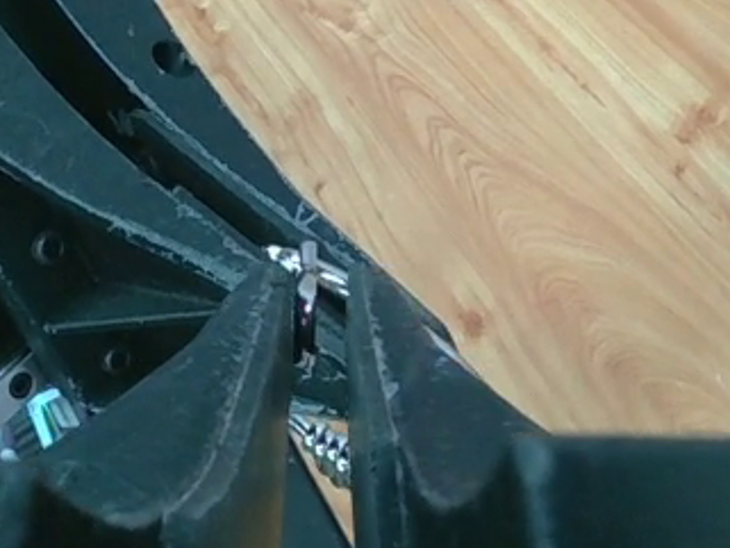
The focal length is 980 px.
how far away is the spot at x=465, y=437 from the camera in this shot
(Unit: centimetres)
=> About 8.4 centimetres.
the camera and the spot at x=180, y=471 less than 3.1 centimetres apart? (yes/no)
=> No.
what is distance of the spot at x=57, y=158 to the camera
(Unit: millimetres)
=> About 170 millimetres.
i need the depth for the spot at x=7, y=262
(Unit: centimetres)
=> About 18.9 centimetres.
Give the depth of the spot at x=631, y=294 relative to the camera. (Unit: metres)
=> About 0.522 metres.
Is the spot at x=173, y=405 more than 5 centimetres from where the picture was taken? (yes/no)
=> Yes.
